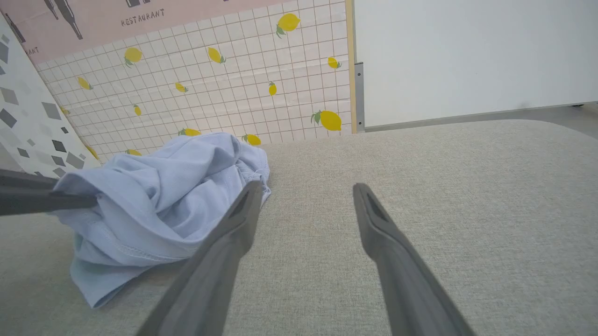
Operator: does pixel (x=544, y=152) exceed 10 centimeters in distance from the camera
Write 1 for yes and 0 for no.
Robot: 1
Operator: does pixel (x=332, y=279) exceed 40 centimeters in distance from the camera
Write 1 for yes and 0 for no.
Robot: 0
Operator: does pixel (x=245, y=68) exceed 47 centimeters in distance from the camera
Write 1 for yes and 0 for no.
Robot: 1
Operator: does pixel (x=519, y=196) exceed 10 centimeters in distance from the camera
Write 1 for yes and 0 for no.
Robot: 1
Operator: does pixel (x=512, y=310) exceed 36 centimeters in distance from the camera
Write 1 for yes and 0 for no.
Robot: 0
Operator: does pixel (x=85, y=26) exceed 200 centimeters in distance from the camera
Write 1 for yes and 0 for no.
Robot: 0
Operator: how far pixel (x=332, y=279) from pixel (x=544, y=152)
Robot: About 31.3 centimeters
